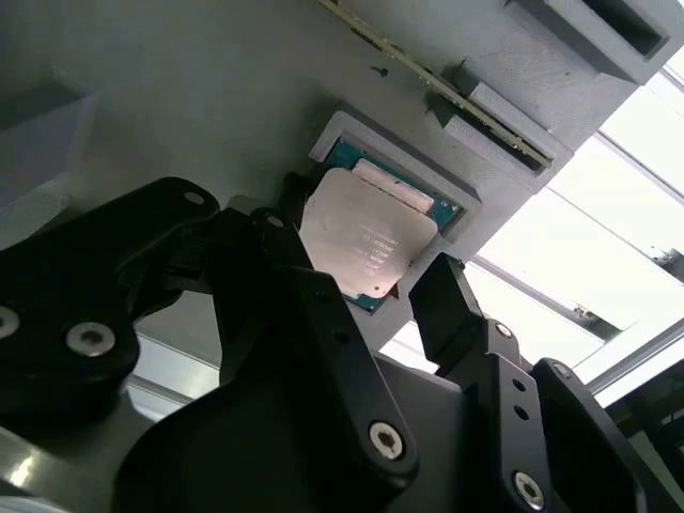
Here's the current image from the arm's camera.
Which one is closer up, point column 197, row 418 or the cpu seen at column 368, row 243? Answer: Point column 197, row 418
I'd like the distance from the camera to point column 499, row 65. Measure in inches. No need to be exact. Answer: About 5 inches
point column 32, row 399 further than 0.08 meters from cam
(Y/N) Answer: N
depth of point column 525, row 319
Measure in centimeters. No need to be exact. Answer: About 19 centimeters
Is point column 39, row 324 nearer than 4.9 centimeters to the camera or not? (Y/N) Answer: N
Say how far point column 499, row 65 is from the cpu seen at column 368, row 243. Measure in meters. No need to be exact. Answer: About 0.07 meters
